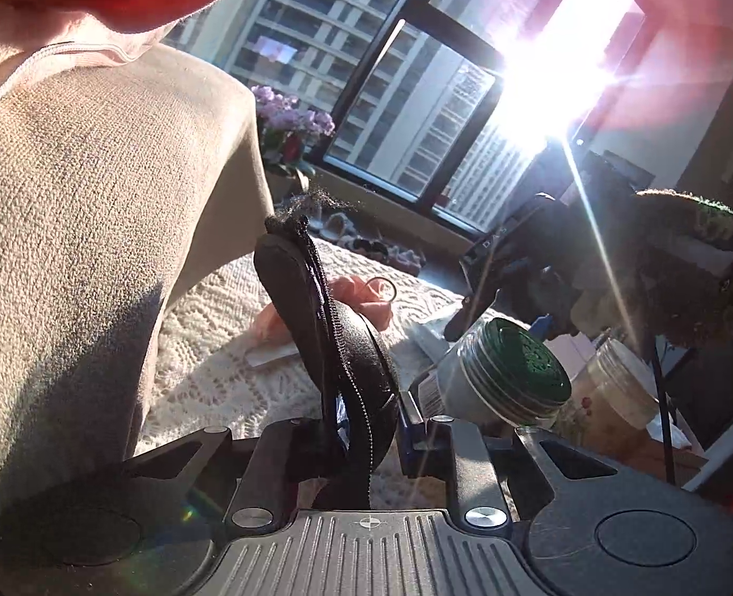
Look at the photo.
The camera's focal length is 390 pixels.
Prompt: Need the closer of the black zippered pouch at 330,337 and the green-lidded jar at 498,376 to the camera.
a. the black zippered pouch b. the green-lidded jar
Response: a

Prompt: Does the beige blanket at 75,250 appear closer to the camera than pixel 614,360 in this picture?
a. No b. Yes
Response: b

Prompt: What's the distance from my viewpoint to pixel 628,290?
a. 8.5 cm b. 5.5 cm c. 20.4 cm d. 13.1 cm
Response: c

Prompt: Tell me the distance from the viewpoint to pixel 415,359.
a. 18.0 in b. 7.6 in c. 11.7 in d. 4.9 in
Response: c

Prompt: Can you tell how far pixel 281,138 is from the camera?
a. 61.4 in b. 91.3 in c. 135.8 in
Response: a

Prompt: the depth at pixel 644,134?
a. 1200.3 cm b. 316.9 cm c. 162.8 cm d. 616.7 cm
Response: c

